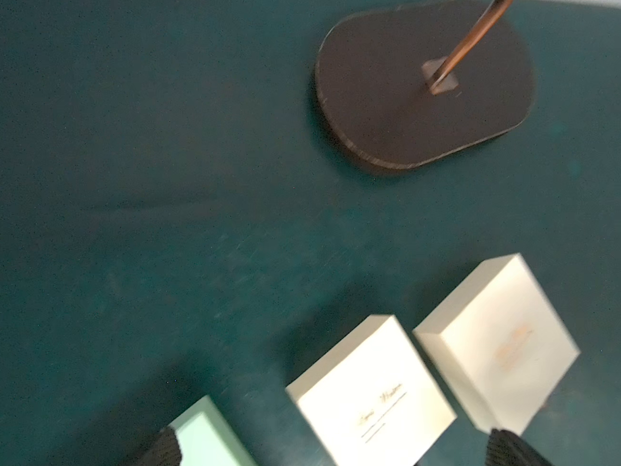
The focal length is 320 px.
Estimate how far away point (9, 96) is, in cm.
18.9
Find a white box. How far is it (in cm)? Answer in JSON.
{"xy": [499, 345], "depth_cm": 23.1}
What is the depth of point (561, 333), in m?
0.251
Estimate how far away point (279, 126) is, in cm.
23.8
